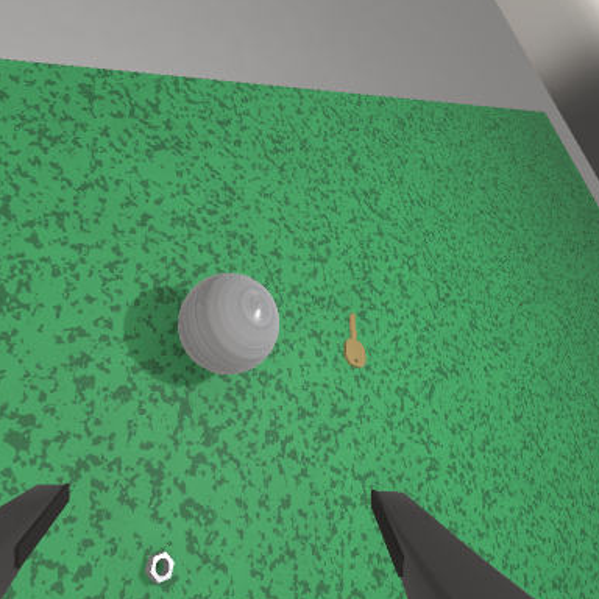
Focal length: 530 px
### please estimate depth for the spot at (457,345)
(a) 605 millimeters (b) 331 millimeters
a

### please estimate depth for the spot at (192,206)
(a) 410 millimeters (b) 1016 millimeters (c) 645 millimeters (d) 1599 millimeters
a

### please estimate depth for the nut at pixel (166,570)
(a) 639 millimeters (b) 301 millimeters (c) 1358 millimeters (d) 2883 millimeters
b

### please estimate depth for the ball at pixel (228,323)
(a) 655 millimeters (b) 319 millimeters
b

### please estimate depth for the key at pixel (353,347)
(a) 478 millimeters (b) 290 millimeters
a

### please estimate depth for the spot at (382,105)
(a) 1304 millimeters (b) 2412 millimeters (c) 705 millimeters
c

